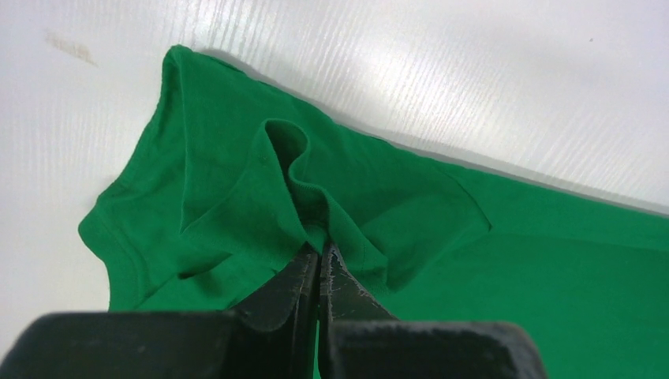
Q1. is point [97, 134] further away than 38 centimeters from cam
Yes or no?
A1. No

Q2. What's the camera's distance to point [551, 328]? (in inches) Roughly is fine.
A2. 11 inches

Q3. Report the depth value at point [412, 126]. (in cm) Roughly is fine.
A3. 21 centimeters

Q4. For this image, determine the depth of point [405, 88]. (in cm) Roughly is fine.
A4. 20 centimeters

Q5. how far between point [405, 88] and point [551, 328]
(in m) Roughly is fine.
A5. 0.23 meters

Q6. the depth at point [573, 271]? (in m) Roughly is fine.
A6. 0.26 meters

